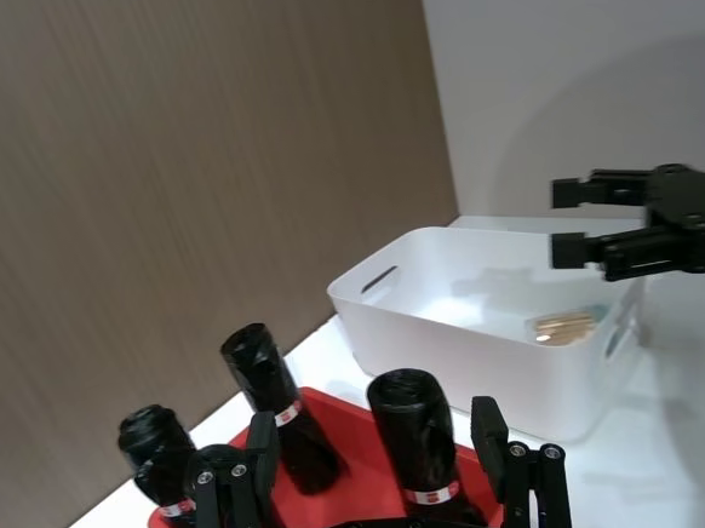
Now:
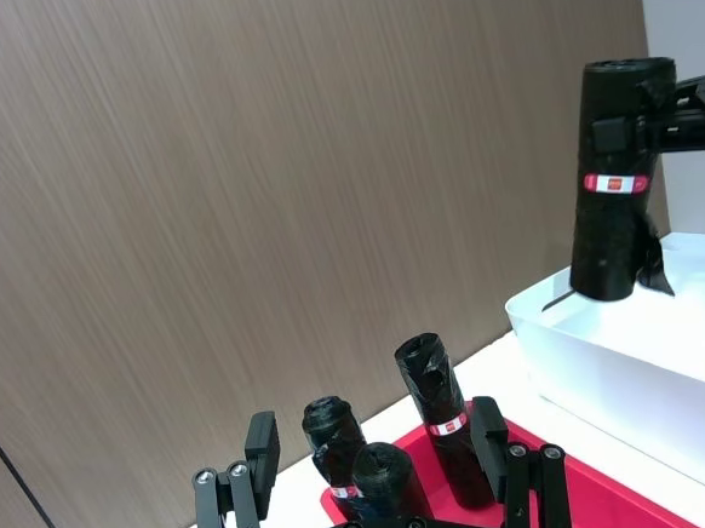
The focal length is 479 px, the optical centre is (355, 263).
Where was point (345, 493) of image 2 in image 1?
[178, 510]
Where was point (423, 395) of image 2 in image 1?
[255, 388]
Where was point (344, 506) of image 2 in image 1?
[179, 525]
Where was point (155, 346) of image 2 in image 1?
out of view
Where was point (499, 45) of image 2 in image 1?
[306, 32]
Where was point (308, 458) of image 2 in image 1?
[128, 481]
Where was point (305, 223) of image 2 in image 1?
[104, 214]
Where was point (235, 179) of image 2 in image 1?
[4, 163]
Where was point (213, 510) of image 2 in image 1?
on the gripper
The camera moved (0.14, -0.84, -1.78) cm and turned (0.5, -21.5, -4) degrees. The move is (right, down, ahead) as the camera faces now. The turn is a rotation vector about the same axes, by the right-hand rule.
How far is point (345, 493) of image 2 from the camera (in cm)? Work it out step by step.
Match in image 1: (178, 510)
Lens distortion: small
Without the rotation = (178, 510) rotated by (-0.5, 21.5, 4) degrees = (349, 492)
Parallax in x = 349 - 345 = 4 px, too small to triangulate
Depth by eye ≈ 37.5 cm
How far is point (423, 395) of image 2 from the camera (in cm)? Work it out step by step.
Match in image 1: (255, 388)
Lens distortion: small
Without the rotation = (255, 388) rotated by (-0.5, 21.5, 4) degrees = (428, 390)
Parallax in x = 428 - 423 = 5 px, too small to triangulate
Depth by eye ≈ 40.3 cm
